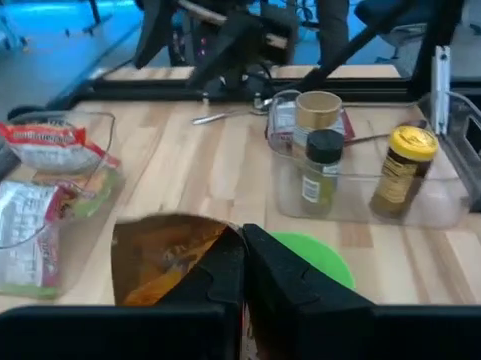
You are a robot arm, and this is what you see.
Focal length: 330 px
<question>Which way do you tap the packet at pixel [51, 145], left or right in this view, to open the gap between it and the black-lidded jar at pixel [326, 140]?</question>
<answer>Left</answer>
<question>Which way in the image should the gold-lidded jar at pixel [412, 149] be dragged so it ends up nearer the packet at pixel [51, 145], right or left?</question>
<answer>Left</answer>
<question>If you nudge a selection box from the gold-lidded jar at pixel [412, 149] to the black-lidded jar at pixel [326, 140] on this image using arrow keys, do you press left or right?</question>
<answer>Left</answer>
